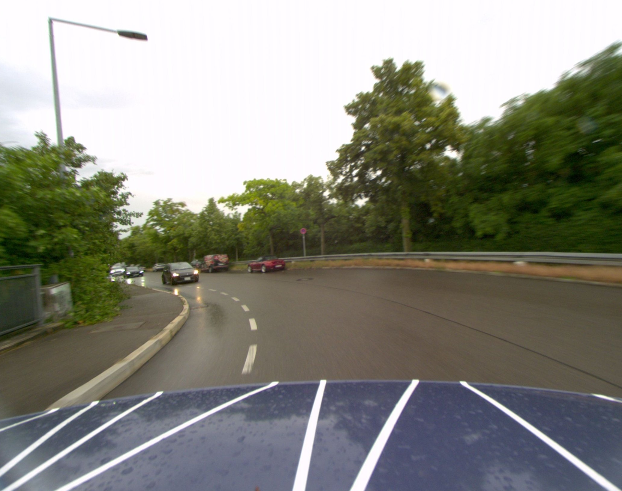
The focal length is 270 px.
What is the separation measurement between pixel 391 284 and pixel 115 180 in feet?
33.5

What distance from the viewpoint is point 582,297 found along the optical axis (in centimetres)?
607

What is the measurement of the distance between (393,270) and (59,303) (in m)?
12.3

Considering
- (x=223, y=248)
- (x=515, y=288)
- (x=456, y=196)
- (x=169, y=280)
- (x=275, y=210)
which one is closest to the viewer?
(x=515, y=288)

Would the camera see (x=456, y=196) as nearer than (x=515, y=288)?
No

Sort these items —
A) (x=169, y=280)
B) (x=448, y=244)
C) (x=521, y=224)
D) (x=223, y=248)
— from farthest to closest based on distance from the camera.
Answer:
(x=223, y=248), (x=169, y=280), (x=448, y=244), (x=521, y=224)

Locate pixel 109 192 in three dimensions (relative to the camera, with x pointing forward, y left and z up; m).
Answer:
(9.02, 6.35, 1.68)

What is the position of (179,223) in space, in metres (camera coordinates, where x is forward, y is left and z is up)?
(42.65, 19.78, 3.44)

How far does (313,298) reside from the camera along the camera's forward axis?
8.94 meters

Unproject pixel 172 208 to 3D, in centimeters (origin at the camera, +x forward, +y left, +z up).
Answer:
(4929, 2410, 651)

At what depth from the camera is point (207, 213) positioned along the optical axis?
35.0 m

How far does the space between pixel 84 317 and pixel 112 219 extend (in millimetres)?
3287

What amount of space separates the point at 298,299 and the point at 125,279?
7959 millimetres

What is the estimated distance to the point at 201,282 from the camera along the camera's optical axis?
1853 cm

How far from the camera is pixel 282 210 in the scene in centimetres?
2233

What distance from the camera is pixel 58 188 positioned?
282 inches

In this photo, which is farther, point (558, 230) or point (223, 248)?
point (223, 248)

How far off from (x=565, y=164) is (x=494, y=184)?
280 centimetres

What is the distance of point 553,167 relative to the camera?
30.8ft

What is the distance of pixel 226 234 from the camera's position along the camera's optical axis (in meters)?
35.7

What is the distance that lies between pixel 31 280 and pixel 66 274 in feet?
1.83

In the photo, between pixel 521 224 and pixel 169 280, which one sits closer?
pixel 521 224

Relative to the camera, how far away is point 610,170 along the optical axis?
8611mm
